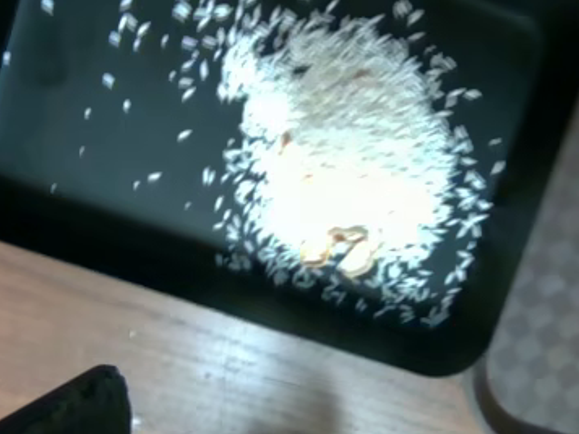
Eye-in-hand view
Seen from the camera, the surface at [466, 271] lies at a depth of 10.4in.
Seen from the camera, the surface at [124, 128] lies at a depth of 10.6in.
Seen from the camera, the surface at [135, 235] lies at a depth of 10.8in.
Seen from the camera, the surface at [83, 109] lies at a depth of 10.6in.
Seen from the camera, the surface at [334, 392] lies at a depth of 11.0in.
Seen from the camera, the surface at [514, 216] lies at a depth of 9.7in.
